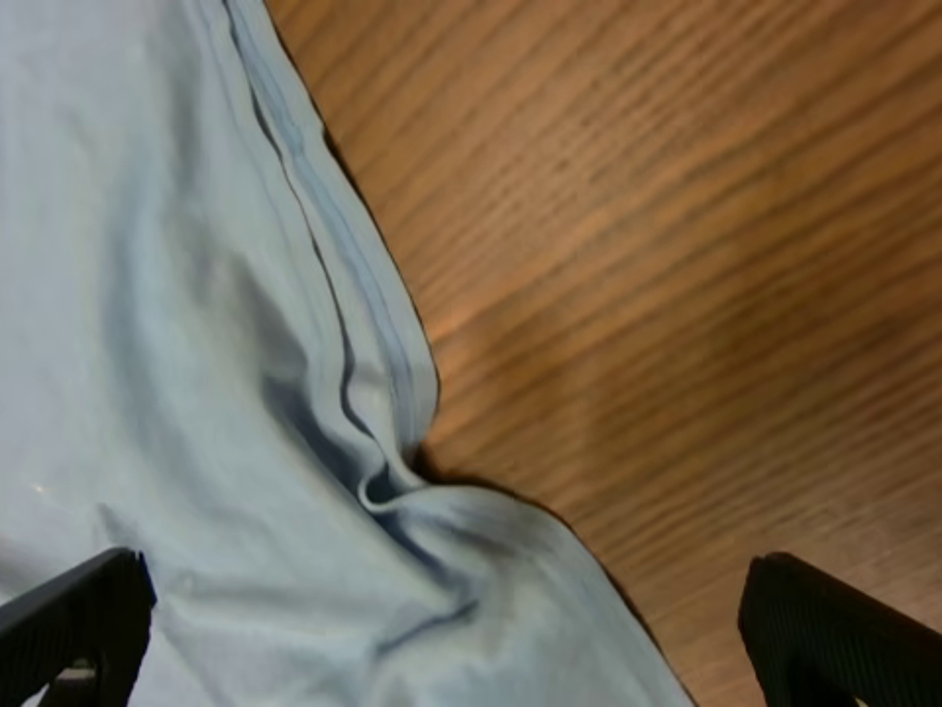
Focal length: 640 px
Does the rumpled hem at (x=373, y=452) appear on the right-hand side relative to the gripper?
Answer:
nope
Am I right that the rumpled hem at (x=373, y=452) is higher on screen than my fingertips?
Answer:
Yep.
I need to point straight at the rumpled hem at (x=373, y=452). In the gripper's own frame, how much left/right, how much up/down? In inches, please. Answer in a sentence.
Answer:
Move 1.0 inches to the left and 2.0 inches down.
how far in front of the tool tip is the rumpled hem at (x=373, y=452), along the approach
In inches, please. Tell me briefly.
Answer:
About 4.4 inches, forward only.
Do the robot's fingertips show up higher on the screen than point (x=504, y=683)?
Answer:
Yep.
